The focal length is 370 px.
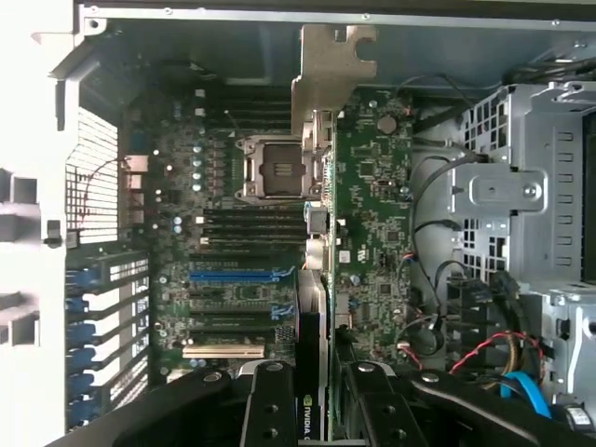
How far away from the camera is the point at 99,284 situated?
0.29m

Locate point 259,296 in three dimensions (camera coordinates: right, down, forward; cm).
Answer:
(-4.1, 7.5, 40.2)

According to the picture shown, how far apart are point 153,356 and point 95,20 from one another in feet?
1.06

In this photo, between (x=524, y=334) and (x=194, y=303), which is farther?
(x=194, y=303)

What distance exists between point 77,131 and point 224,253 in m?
0.19

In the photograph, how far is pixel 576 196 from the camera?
331 millimetres

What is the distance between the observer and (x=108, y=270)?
29.9 cm

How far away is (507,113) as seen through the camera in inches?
13.19

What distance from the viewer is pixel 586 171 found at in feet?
1.09

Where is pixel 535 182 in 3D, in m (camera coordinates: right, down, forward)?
(0.217, -0.042, 0.330)

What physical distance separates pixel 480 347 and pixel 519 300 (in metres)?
0.06

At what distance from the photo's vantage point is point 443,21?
259mm

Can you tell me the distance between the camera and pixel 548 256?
0.33 m

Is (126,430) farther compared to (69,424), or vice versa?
(69,424)

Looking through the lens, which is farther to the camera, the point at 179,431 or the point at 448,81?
the point at 448,81

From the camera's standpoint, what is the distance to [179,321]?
40.1 cm

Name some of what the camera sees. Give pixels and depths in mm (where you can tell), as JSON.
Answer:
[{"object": "silver end bracket", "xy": [331, 64]}, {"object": "motherboard", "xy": [372, 204], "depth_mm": 406}, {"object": "gpu", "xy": [316, 308], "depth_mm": 135}, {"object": "CPU socket", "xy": [271, 167], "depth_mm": 399}]

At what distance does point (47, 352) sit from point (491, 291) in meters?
0.35
